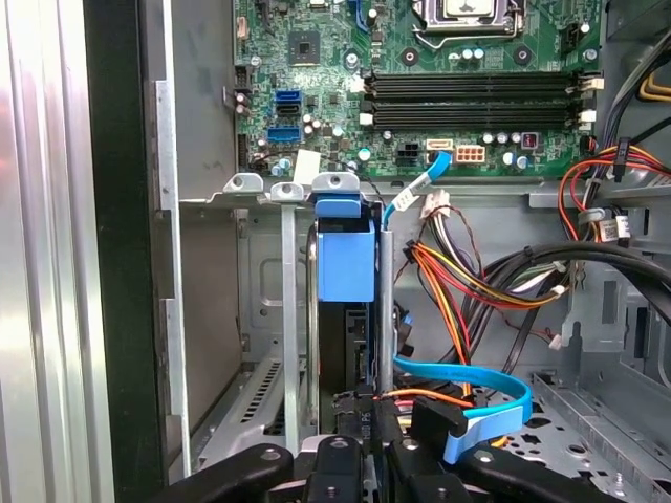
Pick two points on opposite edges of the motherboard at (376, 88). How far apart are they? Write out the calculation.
Physical size ≈ 24.0 cm
Endpoints: (235, 88), (601, 88)
Apparent size = 601 - 235 = 366 px
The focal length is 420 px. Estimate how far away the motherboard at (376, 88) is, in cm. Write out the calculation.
Depth = focal length · physical size / apparent size = 420 · 24.0 / 366 = 27.5 cm
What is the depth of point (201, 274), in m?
0.237
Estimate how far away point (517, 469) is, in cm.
10.3
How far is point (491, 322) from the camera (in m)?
0.311
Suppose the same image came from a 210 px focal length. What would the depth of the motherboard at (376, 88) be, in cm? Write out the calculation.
Depth = focal length · physical size / apparent size = 210 · 24.0 / 366 = 13.8 cm
